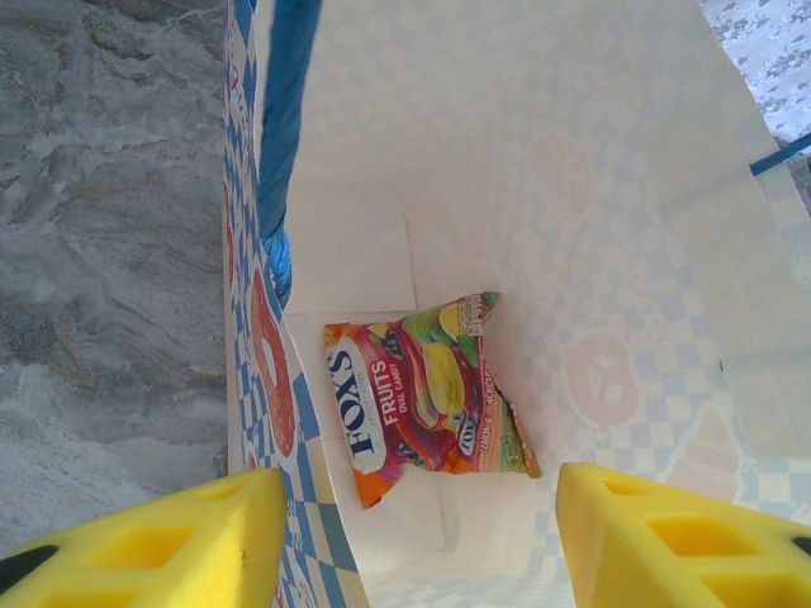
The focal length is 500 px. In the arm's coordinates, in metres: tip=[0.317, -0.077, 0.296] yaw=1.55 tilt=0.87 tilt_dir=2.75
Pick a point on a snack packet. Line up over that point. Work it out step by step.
Snack packet: pixel (421, 399)
Where the gripper would land: (258, 485)
Error right in the picture ≈ 0.094 m
Error up in the picture ≈ 0.055 m
Picture right, in the arm's axes = (cos(yaw), sin(yaw)) = (cos(1.55), sin(1.55)) = (0.021, 1.000)
Picture up, in the arm's axes = (-sin(yaw), cos(yaw)) = (-1.000, 0.021)
Move = error right × picture right + error up × picture up = 0.094 × (0.021, 1.000) + 0.055 × (-1.000, 0.021) = (-0.053, 0.095) m
Target = tip + move = (0.317, -0.077) + (-0.053, 0.095) = (0.264, 0.018) m
Length of the move = √((-0.053)² + 0.095²) = 0.109 m
Lined up before the move (within 0.02 m)? 0.109 ≥ 0.02, so no
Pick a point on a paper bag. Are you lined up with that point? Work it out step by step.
Paper bag: pixel (550, 155)
Where the gripper would land: (258, 485)
Error right in the picture ≈ 0.122 m
Error up in the picture ≈ 0.176 m
Picture right, in the arm's axes = (cos(yaw), sin(yaw)) = (cos(1.55), sin(1.55)) = (0.021, 1.000)
Picture up, in the arm's axes = (-sin(yaw), cos(yaw)) = (-1.000, 0.021)
Move = error right × picture right + error up × picture up = 0.122 × (0.021, 1.000) + 0.176 × (-1.000, 0.021) = (-0.173, 0.126) m
Target = tip + move = (0.317, -0.077) + (-0.173, 0.126) = (0.144, 0.049) m
Length of the move = √((-0.173)² + 0.126²) = 0.214 m
Lined up (within 0.02 m)? 0.214 ≥ 0.02, so no
